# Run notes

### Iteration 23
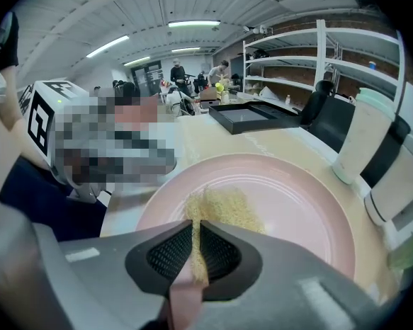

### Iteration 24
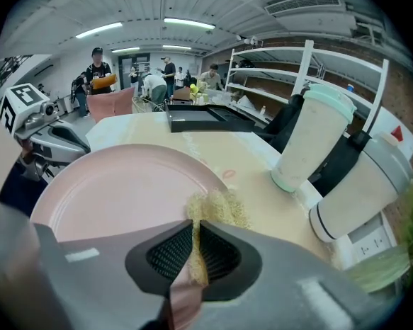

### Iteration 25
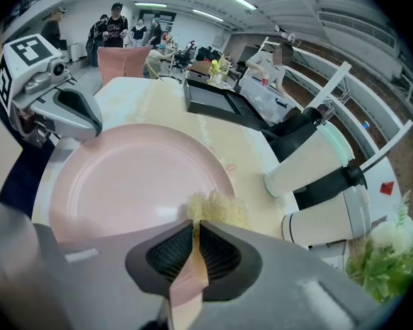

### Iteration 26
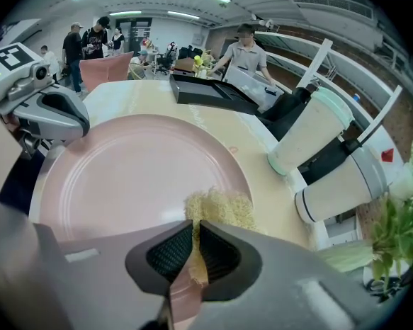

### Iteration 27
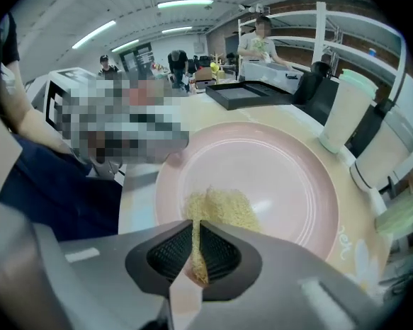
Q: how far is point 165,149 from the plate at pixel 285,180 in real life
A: 18.3 centimetres
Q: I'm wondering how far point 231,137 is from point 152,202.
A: About 18.1 centimetres.
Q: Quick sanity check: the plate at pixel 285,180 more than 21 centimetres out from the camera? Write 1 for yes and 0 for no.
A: 0
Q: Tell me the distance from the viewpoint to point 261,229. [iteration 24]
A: Roughly 12.7 centimetres.
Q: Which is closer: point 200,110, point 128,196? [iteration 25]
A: Point 128,196, I think.
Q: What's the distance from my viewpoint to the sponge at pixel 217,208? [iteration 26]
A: Its depth is about 11.4 centimetres.
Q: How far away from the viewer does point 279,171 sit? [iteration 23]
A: About 15.1 centimetres.
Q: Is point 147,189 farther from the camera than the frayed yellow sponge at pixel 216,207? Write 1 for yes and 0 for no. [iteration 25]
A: 1
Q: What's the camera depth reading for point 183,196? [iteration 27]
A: 14.1 centimetres from the camera.
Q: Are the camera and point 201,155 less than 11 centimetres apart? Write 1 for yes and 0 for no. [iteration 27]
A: 0
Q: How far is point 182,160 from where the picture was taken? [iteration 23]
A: Its depth is about 21.9 centimetres.
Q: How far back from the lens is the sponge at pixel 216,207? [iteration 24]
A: Around 11.4 centimetres.
